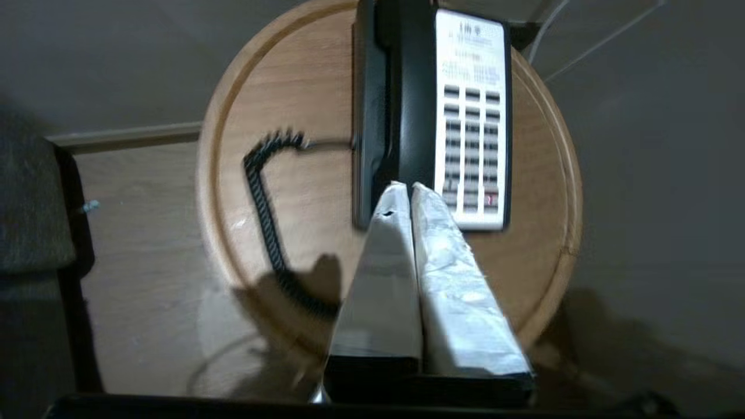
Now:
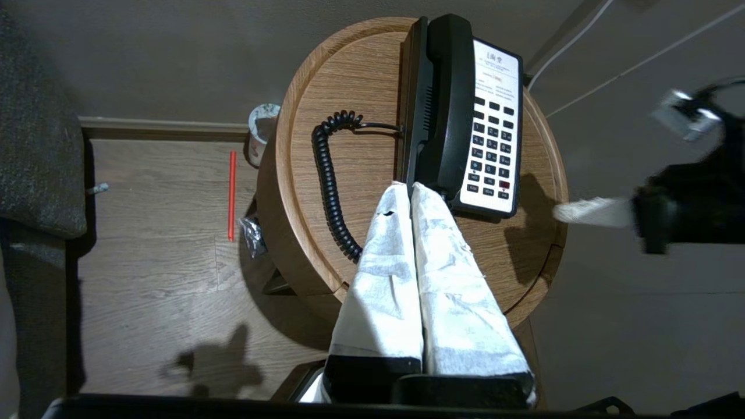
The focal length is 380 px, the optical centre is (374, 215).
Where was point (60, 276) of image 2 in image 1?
[54, 307]
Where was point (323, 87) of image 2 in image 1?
[255, 100]
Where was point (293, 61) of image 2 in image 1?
hidden
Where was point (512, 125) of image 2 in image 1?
[498, 114]
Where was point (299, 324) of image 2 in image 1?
hidden
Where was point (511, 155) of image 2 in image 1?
[498, 153]
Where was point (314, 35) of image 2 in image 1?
[268, 18]
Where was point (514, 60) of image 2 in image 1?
[498, 28]
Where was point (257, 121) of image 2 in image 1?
hidden
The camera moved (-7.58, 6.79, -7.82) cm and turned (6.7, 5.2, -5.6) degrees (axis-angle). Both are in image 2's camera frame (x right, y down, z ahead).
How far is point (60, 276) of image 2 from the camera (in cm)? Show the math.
In image 1: (54, 307)
Lens distortion: small
With the camera's turn undone = (54, 307) rotated by (-6.7, -5.2, 5.6) degrees = (-33, 328)
Parallax in x = -33 − 60 = -93 px
Pixels from centre = -33 − 374 = -407 px
Depth = (focal length × move right − pixels from centre × move ahead) / parallax = (380 × (-7.58) − (-407) × (-7.82)) / (-93) = (-2880.4 − 3182.74) / (-93) = -6063.14 / (-93) = 65.2 cm
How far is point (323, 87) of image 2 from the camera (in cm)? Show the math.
In image 1: (255, 100)
Lens distortion: small
With the camera's turn undone = (255, 100) rotated by (-6.7, -5.2, 5.6) degrees = (230, 132)
Parallax in x = 230 − 323 = -93 px
Pixels from centre = 230 − 374 = -144 px
Depth = (focal length × move right − pixels from centre × move ahead) / parallax = (380 × (-7.58) − (-144) × (-7.82)) / (-93) = (-2880.4 − 1126.08) / (-93) = -4006.48 / (-93) = 43.1 cm
